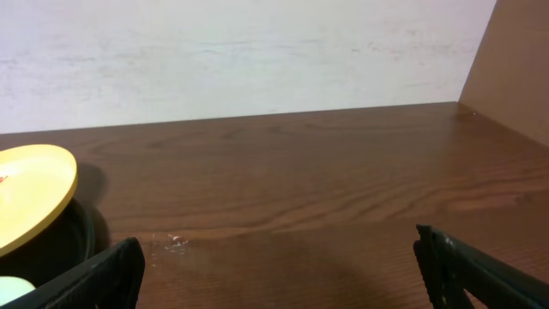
What is the current distance between the fingertips and the yellow plate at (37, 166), in cm? Just the number. -> 44.2
